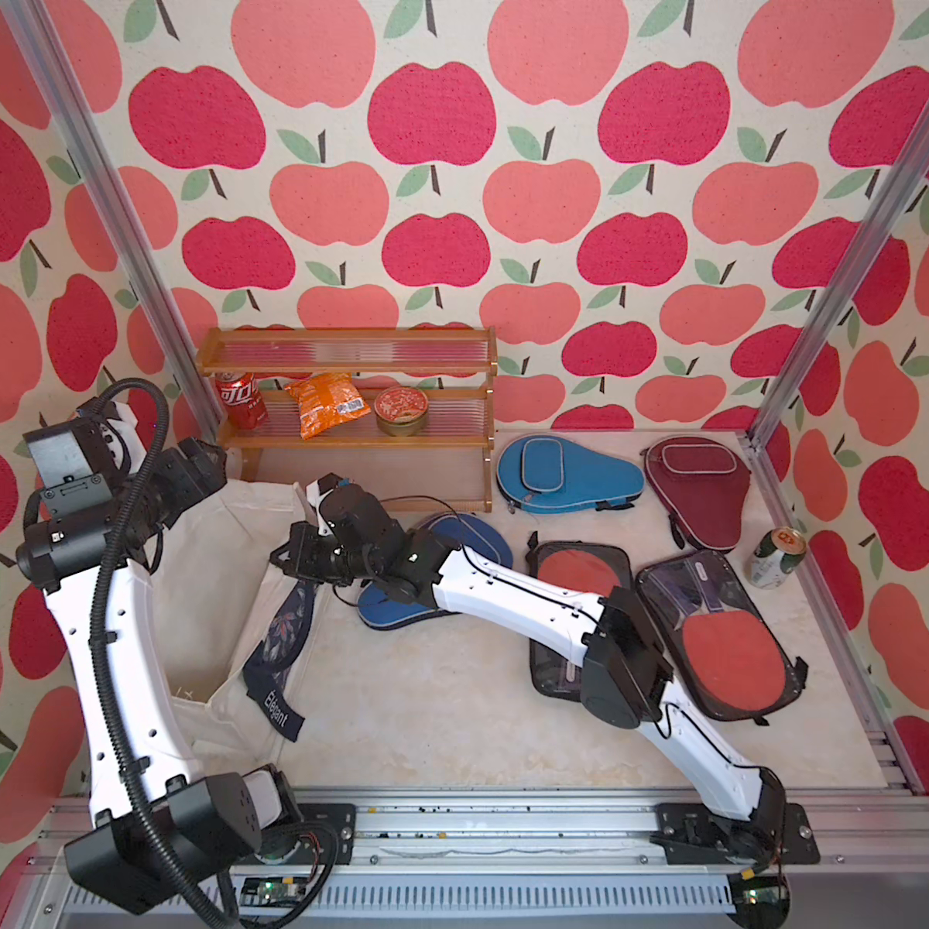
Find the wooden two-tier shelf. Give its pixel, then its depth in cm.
(430, 389), 119.6 cm
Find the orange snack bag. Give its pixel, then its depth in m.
(326, 401), 1.006 m
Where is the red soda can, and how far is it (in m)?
(240, 395), 0.957 m
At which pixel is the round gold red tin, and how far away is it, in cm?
(399, 412), 100.3 cm
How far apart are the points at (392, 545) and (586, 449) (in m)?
0.63
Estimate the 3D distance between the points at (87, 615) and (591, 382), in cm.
100.0
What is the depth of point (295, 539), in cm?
76.5
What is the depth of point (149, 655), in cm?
43.6
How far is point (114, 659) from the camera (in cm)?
41.0
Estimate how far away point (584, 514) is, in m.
1.10
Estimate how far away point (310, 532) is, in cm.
72.6
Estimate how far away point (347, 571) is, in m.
0.70
